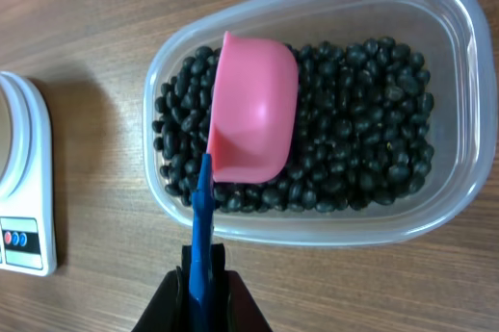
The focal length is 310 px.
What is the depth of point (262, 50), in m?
0.134
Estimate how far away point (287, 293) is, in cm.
21.8
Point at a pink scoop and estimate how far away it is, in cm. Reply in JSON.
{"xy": [256, 82], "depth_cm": 13.0}
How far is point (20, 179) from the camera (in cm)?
32.1
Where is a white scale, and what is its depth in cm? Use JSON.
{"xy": [8, 217], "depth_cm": 33.5}
